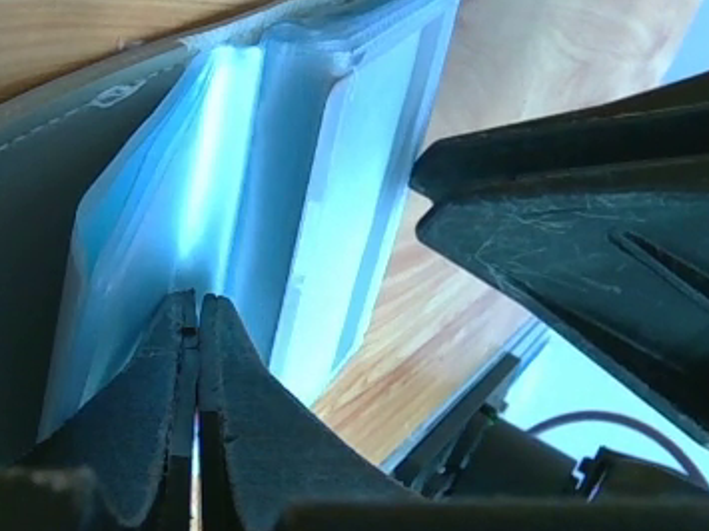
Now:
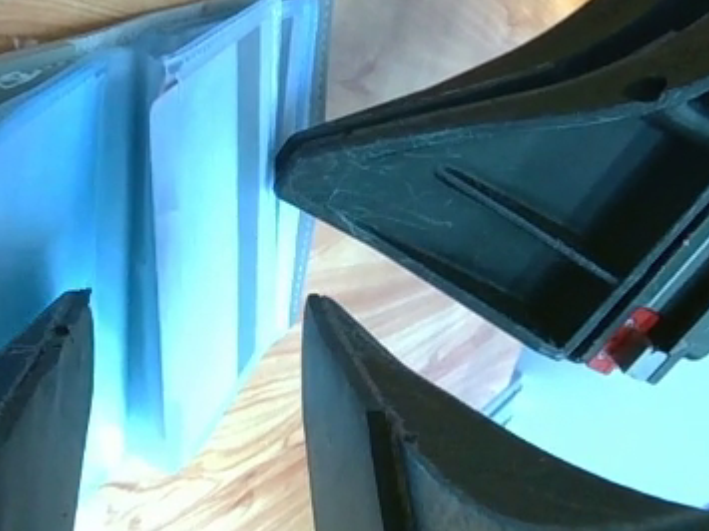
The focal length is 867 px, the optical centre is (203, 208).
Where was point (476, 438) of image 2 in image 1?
on the gripper
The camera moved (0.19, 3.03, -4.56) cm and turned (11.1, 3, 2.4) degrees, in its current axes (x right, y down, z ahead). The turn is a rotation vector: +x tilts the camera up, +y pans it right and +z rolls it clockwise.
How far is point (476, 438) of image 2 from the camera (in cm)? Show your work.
In image 1: it moves with the camera, so can't triangulate
Depth ≈ 8.6 cm
